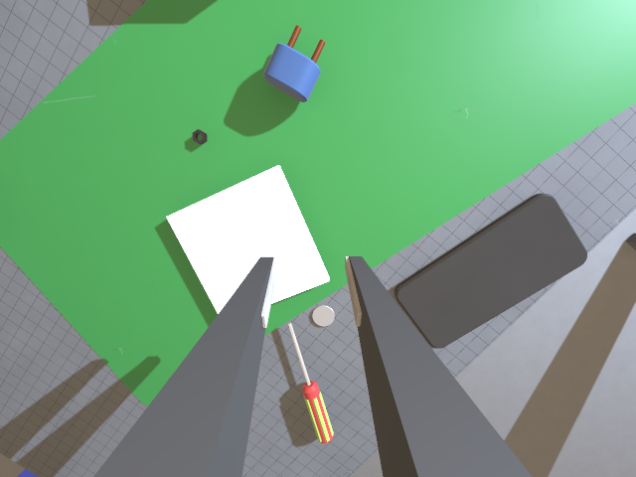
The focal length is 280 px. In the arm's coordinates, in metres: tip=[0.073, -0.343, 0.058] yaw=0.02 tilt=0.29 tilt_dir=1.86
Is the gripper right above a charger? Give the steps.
Charger: pixel (293, 69)
Going straight down, the gripper lands at: (319, 229)
Gap right in the picture ≈ -0.017 m
Gap up in the picture ≈ 0.114 m
Picture right, in the arm's axes = (cos(yaw), sin(yaw)) = (cos(0.02), sin(0.02)) = (1.000, 0.020)
Picture up, in the arm's axes = (-sin(yaw), cos(yaw)) = (-0.020, 1.000)
Move = gap right × picture right + gap up × picture up = -0.017 × (1.000, 0.020) + 0.114 × (-0.020, 1.000) = (-0.019, 0.114) m
New position = tip + move = (0.073, -0.343) + (-0.019, 0.114) = (0.054, -0.229) m
Length of the move = √((-0.019)² + 0.114²) = 0.116 m
Lined up (within 0.02 m)? 0.116 ≥ 0.02, so no
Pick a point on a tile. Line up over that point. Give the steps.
Tile: pixel (248, 235)
Going straight down, the gripper lands at: (319, 229)
Gap right in the picture ≈ -0.057 m
Gap up in the picture ≈ -0.004 m
Picture right, in the arm's axes = (cos(yaw), sin(yaw)) = (cos(0.02), sin(0.02)) = (1.000, 0.020)
Picture up, in the arm's axes = (-sin(yaw), cos(yaw)) = (-0.020, 1.000)
Move = gap right × picture right + gap up × picture up = -0.057 × (1.000, 0.020) + (-0.004) × (-0.020, 1.000) = (-0.057, -0.005) m
New position = tip + move = (0.073, -0.343) + (-0.057, -0.005) = (0.016, -0.348) m
Length of the move = √((-0.057)² + (-0.005)²) = 0.057 m
Already lined up (within 0.02 m)? 0.057 ≥ 0.02, so no
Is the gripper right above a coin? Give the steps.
Coin: pixel (323, 315)
Going straight down, the gripper lands at: (319, 229)
Gap right in the picture ≈ 0.004 m
Gap up in the picture ≈ -0.077 m
Picture right, in the arm's axes = (cos(yaw), sin(yaw)) = (cos(0.02), sin(0.02)) = (1.000, 0.020)
Picture up, in the arm's axes = (-sin(yaw), cos(yaw)) = (-0.020, 1.000)
Move = gap right × picture right + gap up × picture up = 0.004 × (1.000, 0.020) + (-0.077) × (-0.020, 1.000) = (0.006, -0.077) m
New position = tip + move = (0.073, -0.343) + (0.006, -0.077) = (0.079, -0.420) m
Length of the move = √(0.006² + (-0.077)²) = 0.077 m
Lined up (within 0.02 m)? 0.077 ≥ 0.02, so no
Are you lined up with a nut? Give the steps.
Nut: pixel (196, 136)
Going straight down, the gripper lands at: (319, 229)
Gap right in the picture ≈ -0.099 m
Gap up in the picture ≈ 0.074 m
Picture right, in the arm's axes = (cos(yaw), sin(yaw)) = (cos(0.02), sin(0.02)) = (1.000, 0.020)
Picture up, in the arm's axes = (-sin(yaw), cos(yaw)) = (-0.020, 1.000)
Move = gap right × picture right + gap up × picture up = -0.099 × (1.000, 0.020) + 0.074 × (-0.020, 1.000) = (-0.100, 0.072) m
New position = tip + move = (0.073, -0.343) + (-0.100, 0.072) = (-0.027, -0.271) m
Length of the move = √((-0.100)² + 0.072²) = 0.123 m
Lined up (within 0.02 m)? 0.123 ≥ 0.02, so no
